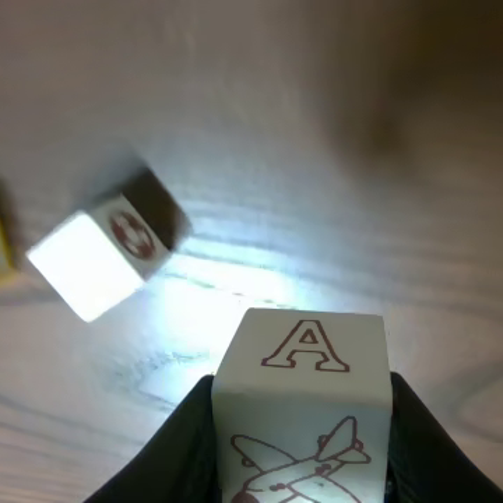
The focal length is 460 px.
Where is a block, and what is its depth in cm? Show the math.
Pixel: (301, 386)
Edges: (213, 405), (390, 405)
Apparent span = 390 - 213 = 177 px
Physical span ≈ 3.0 cm
Depth = focal length × physical span / apparent span = 460 × 3.0 / 177 = 7.8 cm
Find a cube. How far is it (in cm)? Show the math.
Pixel: (98, 256)
Edges: (58, 290), (170, 198)
Apparent span = √((170 - 58)² + (290 - 198)²) = 145 px
Physical span ≈ 5.2 cm
Depth = focal length × physical span / apparent span = 460 × 5.2 / 145 = 16.5 cm
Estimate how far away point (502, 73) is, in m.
0.151
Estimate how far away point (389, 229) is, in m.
0.171
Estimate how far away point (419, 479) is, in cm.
6.6
